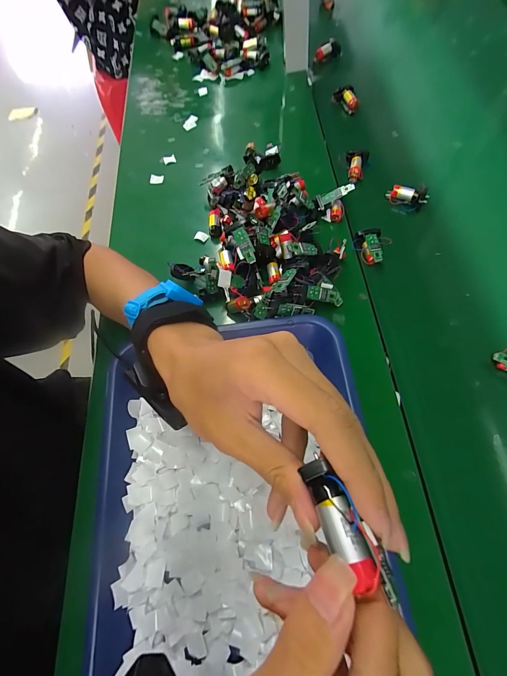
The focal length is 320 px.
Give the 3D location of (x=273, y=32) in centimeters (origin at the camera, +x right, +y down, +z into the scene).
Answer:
(4.2, -63.1, 65.2)

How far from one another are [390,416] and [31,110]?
9.177ft

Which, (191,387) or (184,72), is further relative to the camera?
(184,72)

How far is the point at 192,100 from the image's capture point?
0.589m

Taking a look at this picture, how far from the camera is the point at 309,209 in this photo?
0.432m

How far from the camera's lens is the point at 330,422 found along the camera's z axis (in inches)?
4.72

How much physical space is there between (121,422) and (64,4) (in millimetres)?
1460

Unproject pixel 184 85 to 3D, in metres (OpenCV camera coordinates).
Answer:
(-0.132, -0.479, 0.598)

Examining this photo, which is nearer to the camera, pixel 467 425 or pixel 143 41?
pixel 467 425

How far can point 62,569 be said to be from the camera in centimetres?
29.3

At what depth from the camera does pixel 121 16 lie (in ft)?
3.150

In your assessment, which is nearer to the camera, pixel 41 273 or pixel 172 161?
pixel 41 273

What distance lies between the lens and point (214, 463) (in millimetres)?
312

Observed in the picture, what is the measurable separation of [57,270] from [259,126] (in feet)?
1.471

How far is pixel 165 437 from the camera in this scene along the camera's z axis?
0.324m

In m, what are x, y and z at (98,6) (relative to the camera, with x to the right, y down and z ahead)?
(-0.474, -1.014, 0.965)

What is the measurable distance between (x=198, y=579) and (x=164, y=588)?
30mm

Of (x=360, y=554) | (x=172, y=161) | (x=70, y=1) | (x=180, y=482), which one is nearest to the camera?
(x=360, y=554)

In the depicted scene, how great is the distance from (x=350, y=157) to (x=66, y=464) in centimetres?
55.2

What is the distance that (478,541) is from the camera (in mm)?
290

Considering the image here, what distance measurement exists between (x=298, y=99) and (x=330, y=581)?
0.683 metres

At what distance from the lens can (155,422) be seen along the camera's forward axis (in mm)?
331

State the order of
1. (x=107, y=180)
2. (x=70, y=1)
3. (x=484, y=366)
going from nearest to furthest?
(x=484, y=366), (x=70, y=1), (x=107, y=180)
